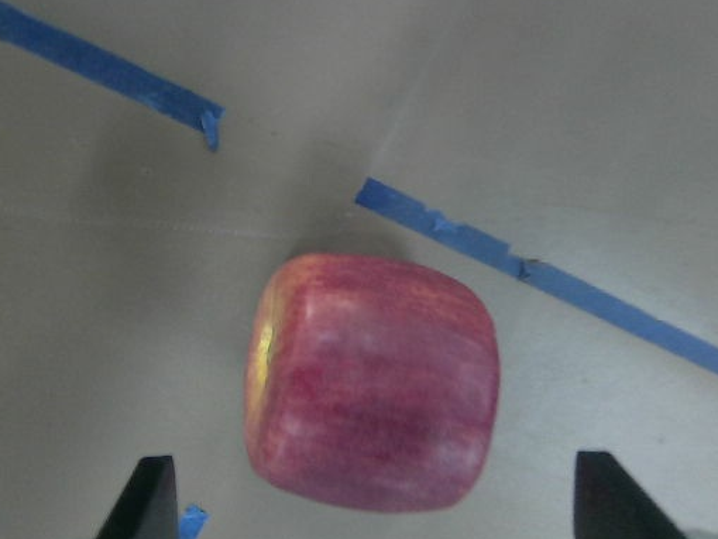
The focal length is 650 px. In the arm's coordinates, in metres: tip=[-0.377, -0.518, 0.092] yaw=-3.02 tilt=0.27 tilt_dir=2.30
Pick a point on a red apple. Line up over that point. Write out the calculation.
Red apple: pixel (370, 402)
Spot straight below the gripper: (346, 399)
Error right in the picture: about 0.007 m
Error up in the picture: about -0.002 m
Picture right, in the arm's axes = (cos(yaw), sin(yaw)) = (cos(-3.02), sin(-3.02)) = (-0.993, -0.121)
Picture up, in the arm's axes = (-sin(yaw), cos(yaw)) = (0.121, -0.993)
Move = error right * picture right + error up * picture up = 0.007 * (-0.993, -0.121) + (-0.002) * (0.121, -0.993) = (-0.007, 0.001) m
Goal = tip + move = (-0.377, -0.518) + (-0.007, 0.001) = (-0.384, -0.517) m
Length of the move = sqrt((-0.007)^2 + 0.001^2) = 0.007 m
Lined up before moving (within 0.02 m)? 0.007 < 0.02, so yes
